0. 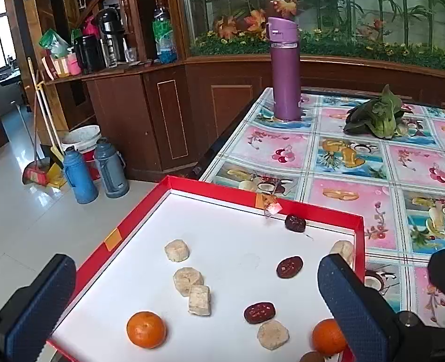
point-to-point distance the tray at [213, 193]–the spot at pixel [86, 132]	1702 millimetres
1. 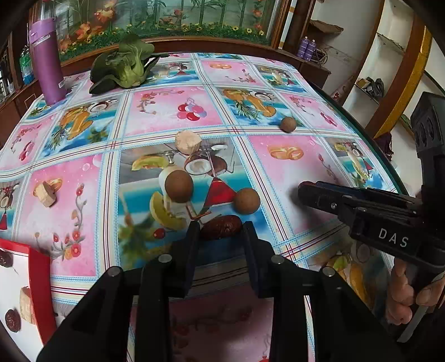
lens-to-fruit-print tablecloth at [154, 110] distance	209 millimetres
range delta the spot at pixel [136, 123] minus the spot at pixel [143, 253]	80 millimetres
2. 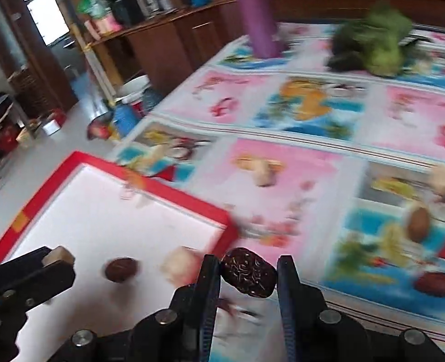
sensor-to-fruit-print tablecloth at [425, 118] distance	244 millimetres
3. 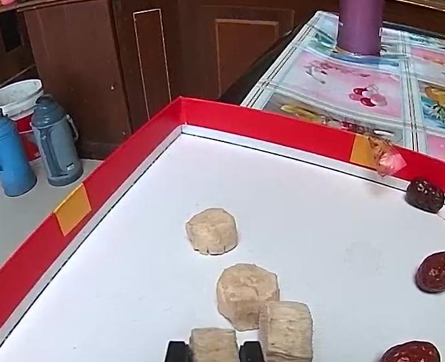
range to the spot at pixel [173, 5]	1381 millimetres
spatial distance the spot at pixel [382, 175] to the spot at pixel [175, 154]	136 millimetres
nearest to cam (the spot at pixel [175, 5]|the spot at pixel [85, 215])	the spot at pixel [85, 215]
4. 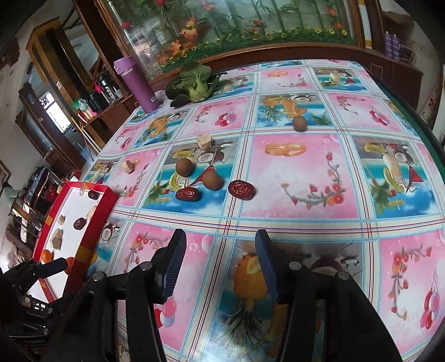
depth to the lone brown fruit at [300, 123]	200 millimetres
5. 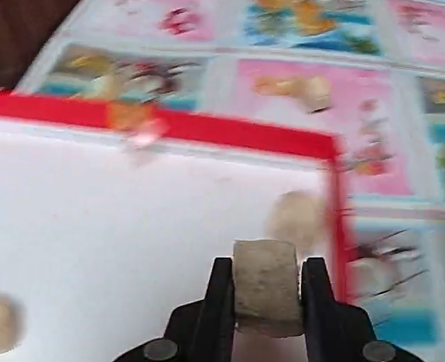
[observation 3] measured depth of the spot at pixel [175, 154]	274 millimetres
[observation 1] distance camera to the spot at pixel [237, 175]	165 millimetres
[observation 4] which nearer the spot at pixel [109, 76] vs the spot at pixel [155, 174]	the spot at pixel [155, 174]
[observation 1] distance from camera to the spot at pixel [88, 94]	228 millimetres
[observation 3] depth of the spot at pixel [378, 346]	157 millimetres
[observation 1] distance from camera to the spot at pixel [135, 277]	67 millimetres
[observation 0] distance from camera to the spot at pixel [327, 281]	103 millimetres
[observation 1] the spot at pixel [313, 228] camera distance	144 millimetres
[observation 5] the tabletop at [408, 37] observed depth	350 millimetres
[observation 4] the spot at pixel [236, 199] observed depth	184 millimetres
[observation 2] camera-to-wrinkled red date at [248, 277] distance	115 millimetres
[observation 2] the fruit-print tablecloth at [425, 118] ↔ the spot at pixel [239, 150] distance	212 millimetres
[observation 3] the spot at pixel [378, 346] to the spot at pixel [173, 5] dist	1438 millimetres
